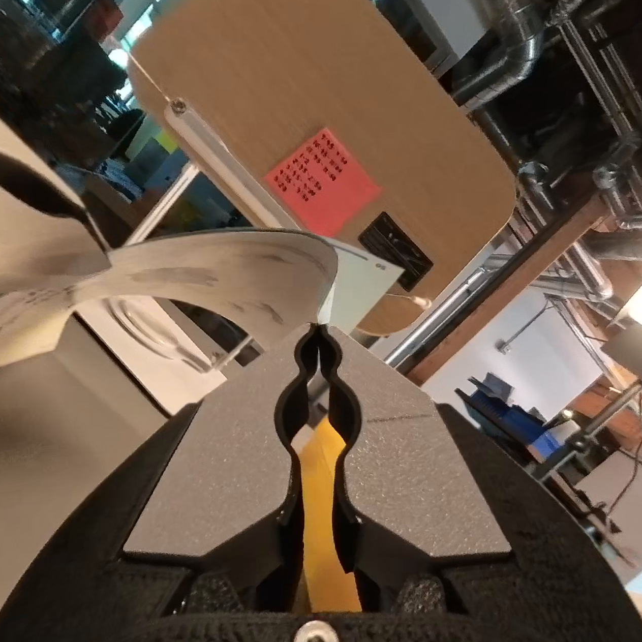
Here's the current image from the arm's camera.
<question>What's the range from the camera to the point at (313, 588)? Tell me briefly.</question>
<answer>The z-distance from the camera to the point at (313, 588) is 253 millimeters.</answer>
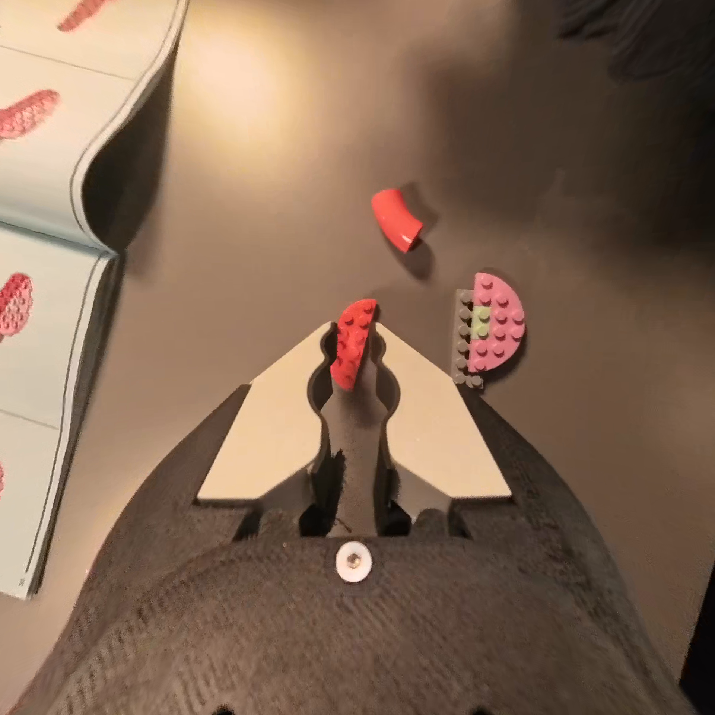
<question>What's the range from the camera to the point at (29, 217)? Tell me briefly.</question>
<answer>The z-distance from the camera to the point at (29, 217) is 148 millimeters.</answer>
